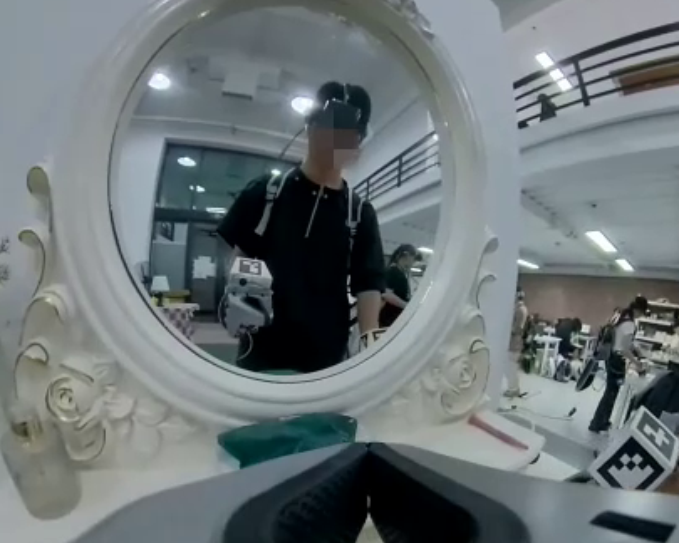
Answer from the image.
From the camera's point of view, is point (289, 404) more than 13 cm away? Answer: yes
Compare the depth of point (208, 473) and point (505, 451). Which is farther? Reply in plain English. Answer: Point (505, 451) is the more distant one.
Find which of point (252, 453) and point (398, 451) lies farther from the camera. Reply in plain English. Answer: Point (252, 453) is farther.
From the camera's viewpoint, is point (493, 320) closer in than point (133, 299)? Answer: no
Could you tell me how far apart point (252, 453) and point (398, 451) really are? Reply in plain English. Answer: Roughly 16.6 cm.
